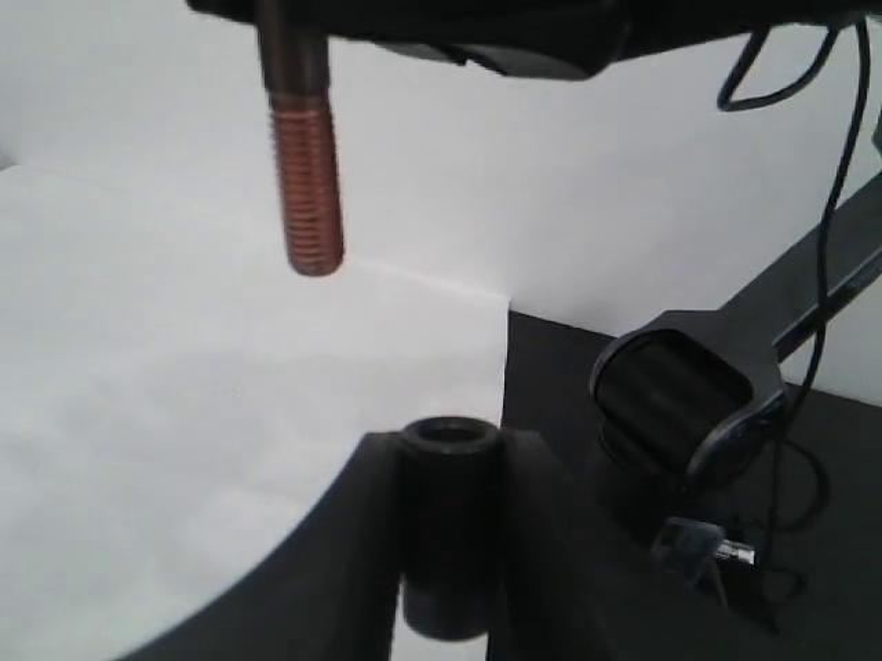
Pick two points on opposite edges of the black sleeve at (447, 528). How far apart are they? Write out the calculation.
Actual size ≈ 1.5 cm
Opposite edges: (404, 528), (499, 528)
Apparent size = 499 − 404 = 95 px
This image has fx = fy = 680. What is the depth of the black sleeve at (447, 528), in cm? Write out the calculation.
Depth = focal length × actual size / apparent size = 680 × 1.5 / 95 = 10.7 cm
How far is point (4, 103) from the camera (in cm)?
73.1
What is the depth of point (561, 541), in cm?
8.1
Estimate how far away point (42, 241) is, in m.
0.660
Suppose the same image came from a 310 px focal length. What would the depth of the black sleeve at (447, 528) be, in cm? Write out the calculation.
Depth = focal length × actual size / apparent size = 310 × 1.5 / 95 = 4.9 cm
